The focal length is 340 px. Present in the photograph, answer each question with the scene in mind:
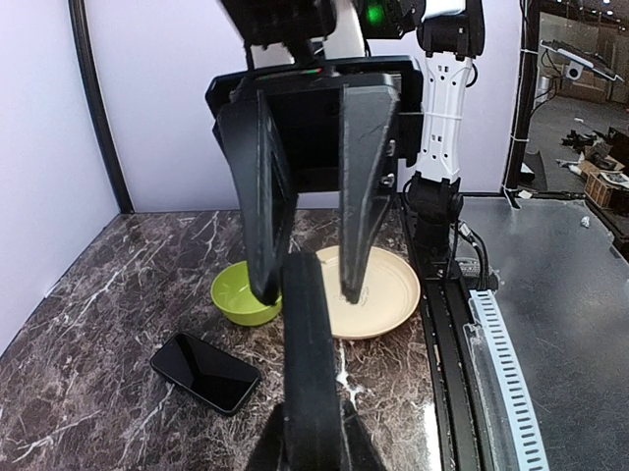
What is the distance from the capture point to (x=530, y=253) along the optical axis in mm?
550

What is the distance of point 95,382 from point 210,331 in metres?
0.194

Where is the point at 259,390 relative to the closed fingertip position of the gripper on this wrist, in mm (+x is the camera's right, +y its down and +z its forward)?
(-60, 135, 292)

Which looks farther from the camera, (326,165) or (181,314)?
(181,314)

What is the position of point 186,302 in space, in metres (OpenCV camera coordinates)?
(-0.197, 0.108, 0.521)

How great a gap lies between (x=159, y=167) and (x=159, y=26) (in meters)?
0.360

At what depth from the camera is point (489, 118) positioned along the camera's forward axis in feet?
2.117

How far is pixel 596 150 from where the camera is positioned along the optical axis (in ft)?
8.069

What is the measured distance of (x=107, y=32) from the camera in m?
0.610

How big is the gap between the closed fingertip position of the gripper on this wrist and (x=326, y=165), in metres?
0.119

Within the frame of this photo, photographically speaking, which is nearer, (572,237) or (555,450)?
(555,450)

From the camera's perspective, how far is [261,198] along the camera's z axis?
120 millimetres

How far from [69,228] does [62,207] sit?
0.172 feet

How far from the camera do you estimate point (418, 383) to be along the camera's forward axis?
14.63 inches

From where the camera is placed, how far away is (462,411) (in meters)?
0.328

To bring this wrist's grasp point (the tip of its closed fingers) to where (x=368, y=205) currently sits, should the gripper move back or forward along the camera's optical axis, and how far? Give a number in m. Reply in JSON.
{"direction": "forward", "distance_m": 0.021}

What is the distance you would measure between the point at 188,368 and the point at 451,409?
0.333 meters

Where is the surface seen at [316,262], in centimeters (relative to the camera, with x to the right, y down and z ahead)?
(0.3, 0.8, 9.9)

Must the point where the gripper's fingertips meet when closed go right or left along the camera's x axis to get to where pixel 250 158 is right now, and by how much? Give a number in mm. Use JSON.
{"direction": "left", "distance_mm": 24}

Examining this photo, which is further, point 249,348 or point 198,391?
point 249,348

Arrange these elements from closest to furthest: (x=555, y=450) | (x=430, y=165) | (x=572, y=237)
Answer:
(x=555, y=450), (x=430, y=165), (x=572, y=237)

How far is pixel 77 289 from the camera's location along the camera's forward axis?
1.826 feet

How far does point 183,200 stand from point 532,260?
0.829m

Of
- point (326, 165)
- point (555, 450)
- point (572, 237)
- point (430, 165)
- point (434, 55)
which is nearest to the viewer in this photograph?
point (326, 165)

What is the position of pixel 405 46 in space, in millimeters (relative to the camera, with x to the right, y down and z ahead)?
(198, -383, 585)

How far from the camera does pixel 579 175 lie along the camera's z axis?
2.551 metres

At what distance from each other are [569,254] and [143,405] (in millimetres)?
777
